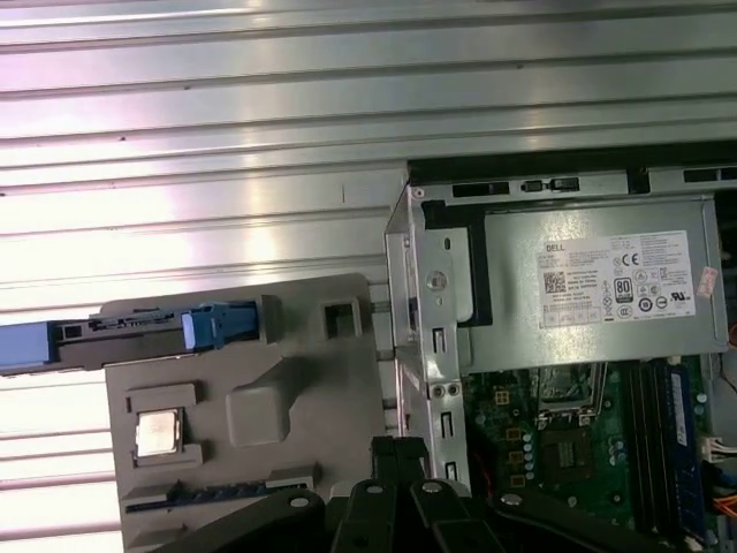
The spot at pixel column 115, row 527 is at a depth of 0.368 metres.
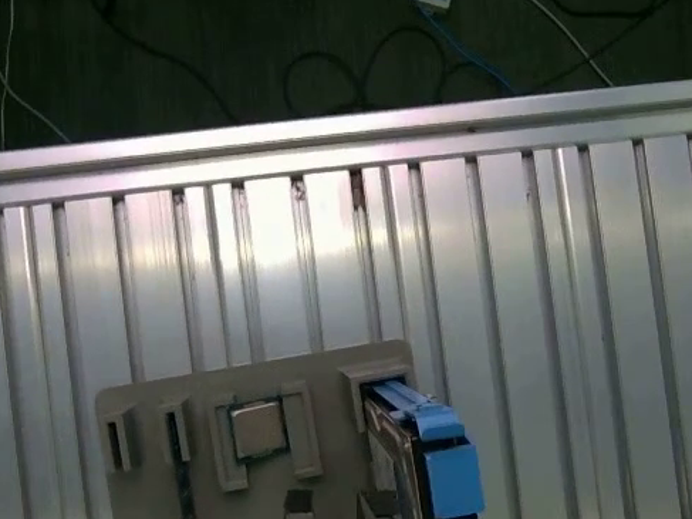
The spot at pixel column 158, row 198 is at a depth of 0.371 metres.
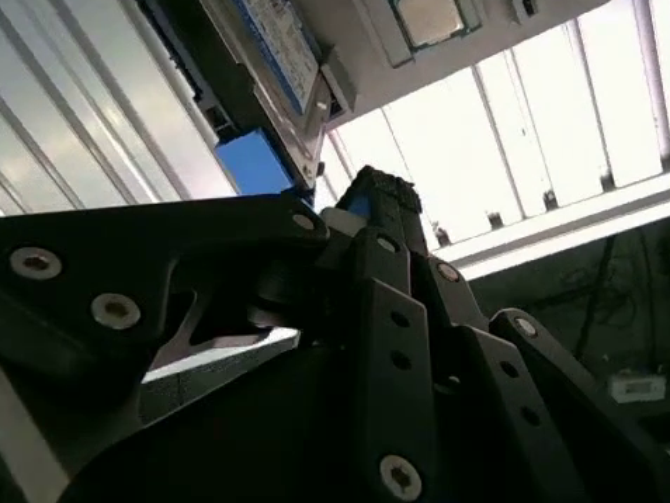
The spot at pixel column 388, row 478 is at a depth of 0.064 metres.
